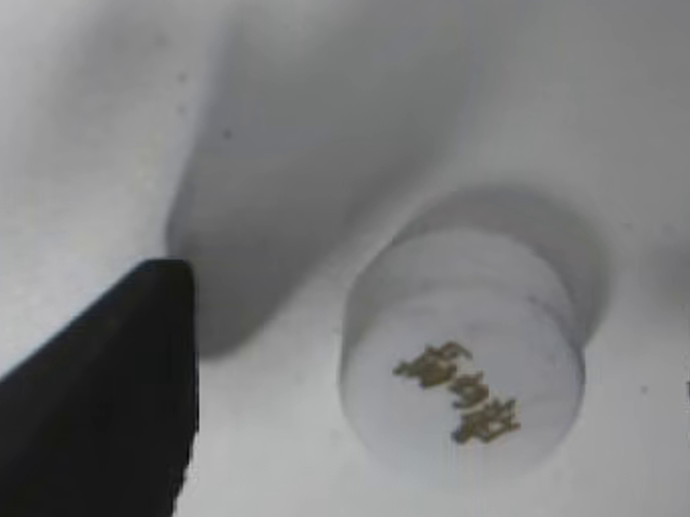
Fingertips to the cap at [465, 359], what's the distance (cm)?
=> 1.5 cm
